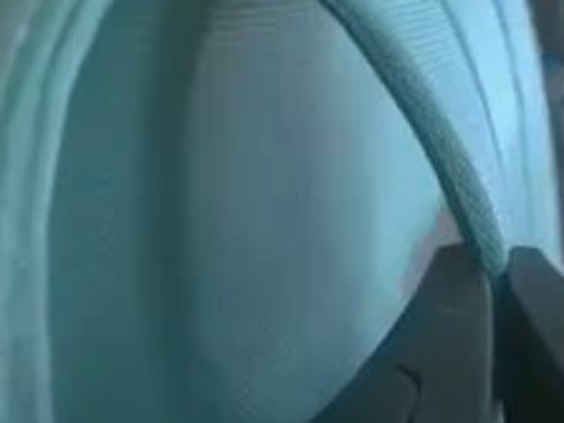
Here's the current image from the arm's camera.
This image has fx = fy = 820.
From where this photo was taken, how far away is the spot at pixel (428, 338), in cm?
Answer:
The spot at pixel (428, 338) sits about 7.7 cm away.
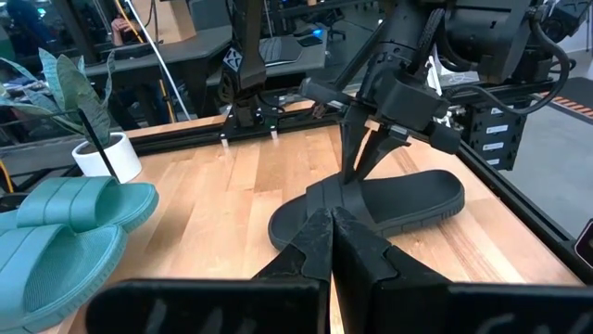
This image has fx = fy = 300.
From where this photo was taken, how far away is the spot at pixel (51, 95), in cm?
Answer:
The spot at pixel (51, 95) sits about 52.0 cm away.
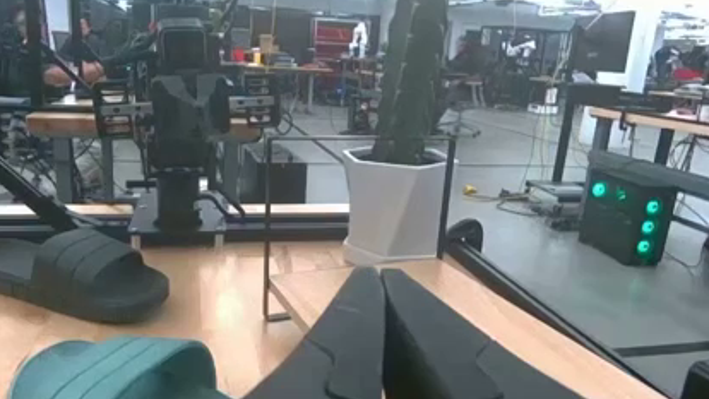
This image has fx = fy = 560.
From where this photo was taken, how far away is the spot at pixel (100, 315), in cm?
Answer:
The spot at pixel (100, 315) sits about 50.9 cm away.
